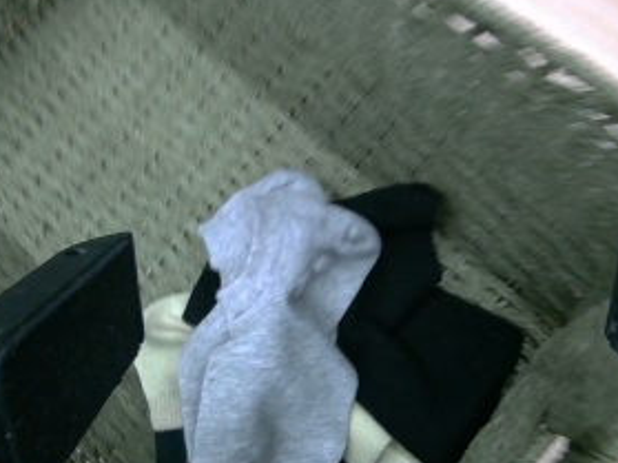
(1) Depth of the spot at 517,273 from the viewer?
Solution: From the lens, the spot at 517,273 is about 24.3 centimetres away.
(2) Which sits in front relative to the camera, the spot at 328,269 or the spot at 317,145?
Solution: Between the spot at 328,269 and the spot at 317,145, the lens is nearest to the spot at 328,269.
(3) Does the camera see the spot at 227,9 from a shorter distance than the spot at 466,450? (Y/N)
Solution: N.
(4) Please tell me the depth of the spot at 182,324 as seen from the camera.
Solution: The spot at 182,324 lies at roughly 25.8 centimetres from the camera.
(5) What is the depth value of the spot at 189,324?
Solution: Judging by eye, the spot at 189,324 is 25.2 centimetres from the camera.
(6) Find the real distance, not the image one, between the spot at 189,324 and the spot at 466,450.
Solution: The estimated distance from the spot at 466,450 to the spot at 189,324 is 14.6 centimetres.
